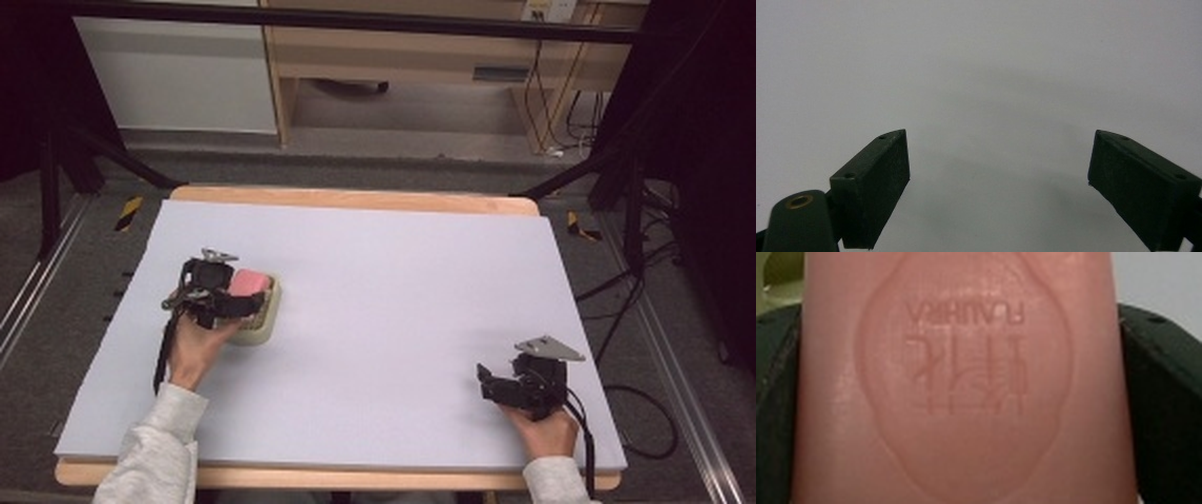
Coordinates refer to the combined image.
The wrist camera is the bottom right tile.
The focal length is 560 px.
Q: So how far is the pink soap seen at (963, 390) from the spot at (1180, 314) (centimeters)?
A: I get 12.5 cm.
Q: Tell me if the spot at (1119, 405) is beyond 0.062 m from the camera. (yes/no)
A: yes
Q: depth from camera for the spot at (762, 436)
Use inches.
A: The depth is 2.7 in.
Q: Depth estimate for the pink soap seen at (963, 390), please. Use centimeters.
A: I'd say 8.1 cm.
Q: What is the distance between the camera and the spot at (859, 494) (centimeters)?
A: About 7.6 cm from the camera.
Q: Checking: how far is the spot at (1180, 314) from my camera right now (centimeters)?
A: It's 18.5 cm away.
